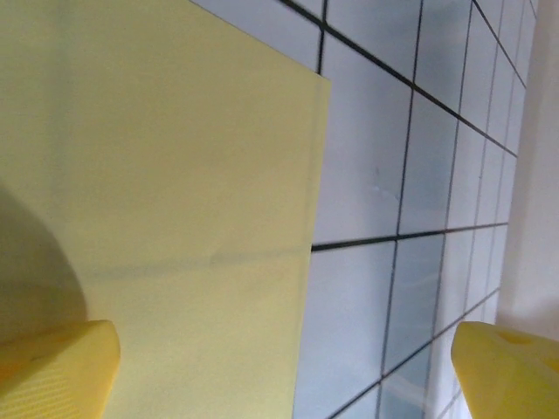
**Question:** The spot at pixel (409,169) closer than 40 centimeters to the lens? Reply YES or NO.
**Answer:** YES

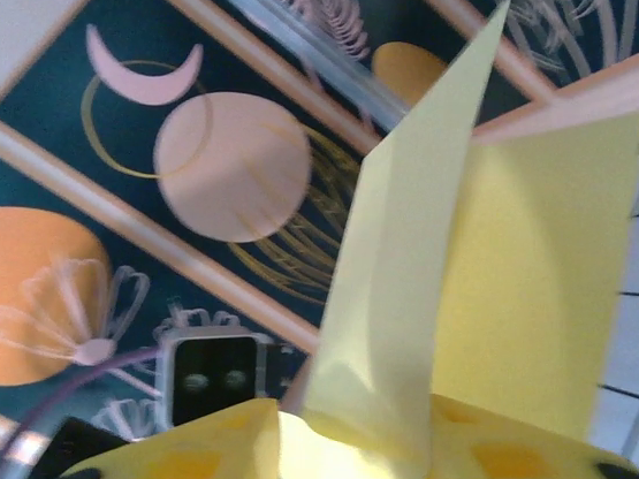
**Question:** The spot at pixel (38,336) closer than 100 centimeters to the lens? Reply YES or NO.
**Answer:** YES

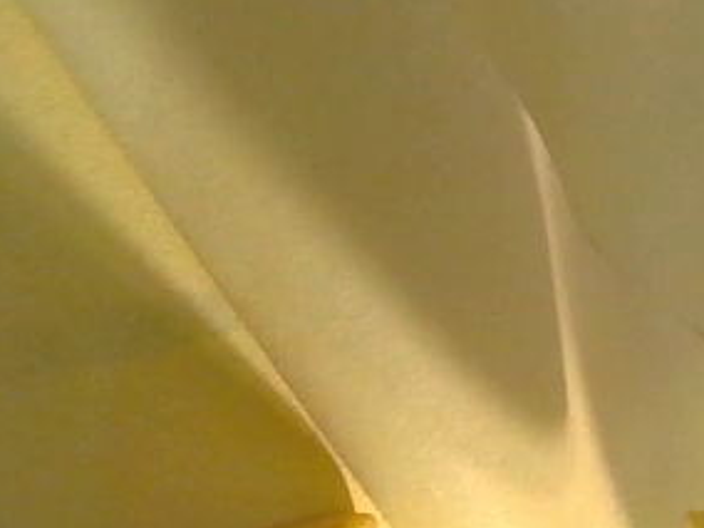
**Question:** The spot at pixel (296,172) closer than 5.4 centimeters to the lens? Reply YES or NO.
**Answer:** NO

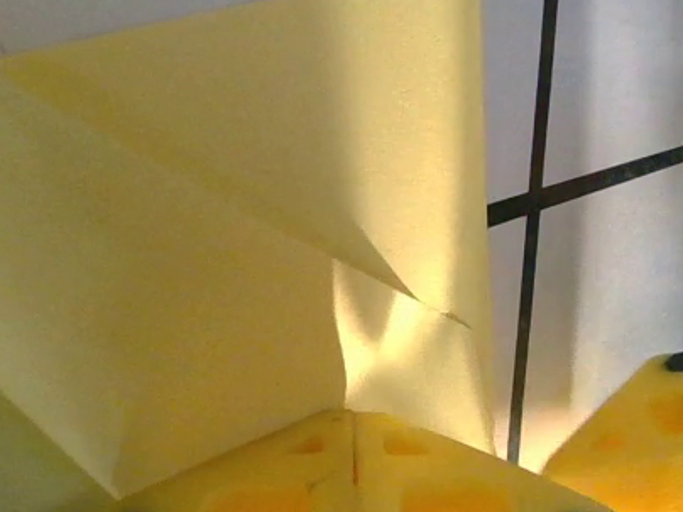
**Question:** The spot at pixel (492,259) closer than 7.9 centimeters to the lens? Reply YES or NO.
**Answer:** NO

